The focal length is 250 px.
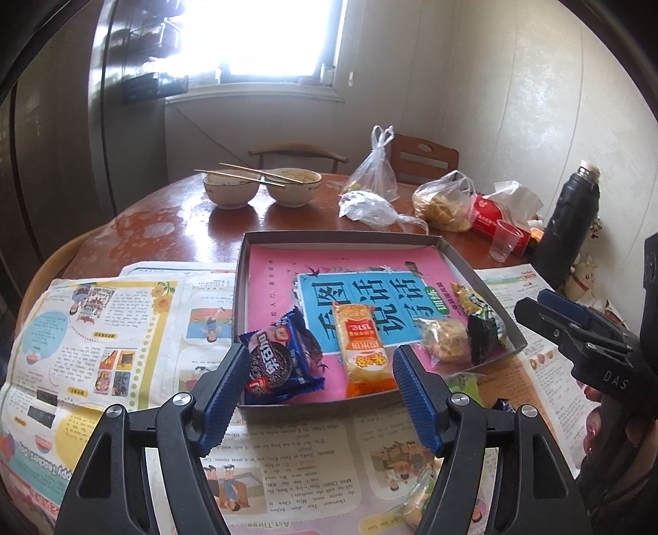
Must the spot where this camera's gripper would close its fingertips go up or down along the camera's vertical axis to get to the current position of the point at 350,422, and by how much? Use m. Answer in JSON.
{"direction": "down", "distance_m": 0.079}

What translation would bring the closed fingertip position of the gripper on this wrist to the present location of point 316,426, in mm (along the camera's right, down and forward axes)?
(-6, 79, 46)

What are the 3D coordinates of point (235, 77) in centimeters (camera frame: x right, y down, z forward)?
(-45.3, -104.5, 93.1)

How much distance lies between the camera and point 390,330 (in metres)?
0.25

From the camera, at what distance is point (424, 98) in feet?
3.56

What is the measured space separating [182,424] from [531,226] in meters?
0.82

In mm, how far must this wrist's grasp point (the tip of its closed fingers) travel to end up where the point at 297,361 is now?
38

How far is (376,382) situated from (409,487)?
3.73 inches

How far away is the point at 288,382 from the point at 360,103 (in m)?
1.38

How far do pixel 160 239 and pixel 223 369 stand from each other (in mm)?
357

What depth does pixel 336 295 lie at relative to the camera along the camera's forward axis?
0.939ft

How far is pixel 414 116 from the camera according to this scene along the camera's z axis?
1.16 meters

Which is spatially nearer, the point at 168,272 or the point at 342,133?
the point at 168,272

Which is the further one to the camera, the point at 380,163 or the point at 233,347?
the point at 380,163

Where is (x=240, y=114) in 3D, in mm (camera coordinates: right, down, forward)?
(-414, -827, 1006)

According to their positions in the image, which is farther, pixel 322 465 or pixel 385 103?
pixel 385 103

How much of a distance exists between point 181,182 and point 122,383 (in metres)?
0.56

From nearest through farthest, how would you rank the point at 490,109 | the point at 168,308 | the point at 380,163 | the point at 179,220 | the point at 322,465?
the point at 322,465 → the point at 168,308 → the point at 179,220 → the point at 380,163 → the point at 490,109

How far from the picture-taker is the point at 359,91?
103.4cm

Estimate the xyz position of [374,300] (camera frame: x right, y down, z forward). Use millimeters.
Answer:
(57, 21, 285)

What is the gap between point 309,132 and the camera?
1.15 meters

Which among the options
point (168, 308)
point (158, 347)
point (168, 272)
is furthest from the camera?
point (168, 272)

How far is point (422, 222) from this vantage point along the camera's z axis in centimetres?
40.0

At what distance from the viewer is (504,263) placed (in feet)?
1.46

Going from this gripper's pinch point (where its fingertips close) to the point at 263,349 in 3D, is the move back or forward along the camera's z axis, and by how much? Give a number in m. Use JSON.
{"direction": "forward", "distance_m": 0.048}

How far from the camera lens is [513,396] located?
0.673 feet

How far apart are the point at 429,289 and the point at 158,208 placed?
0.52m
